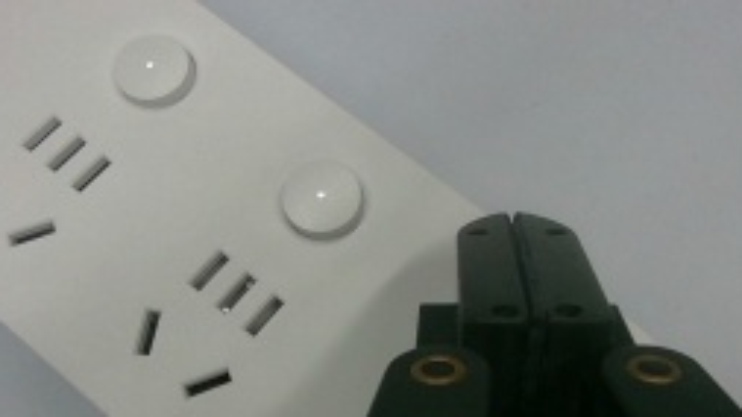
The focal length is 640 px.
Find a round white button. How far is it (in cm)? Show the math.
Pixel: (321, 198)
Opposite edges: (283, 201), (362, 201)
Apparent size = 362 − 283 = 79 px
Actual size ≈ 1.4 cm
Depth = focal length × actual size ÷ apparent size = 640 × 1.4 ÷ 79 = 11.3 cm
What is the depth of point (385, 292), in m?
0.111
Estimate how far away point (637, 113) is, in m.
0.158
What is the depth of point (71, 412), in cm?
13.2
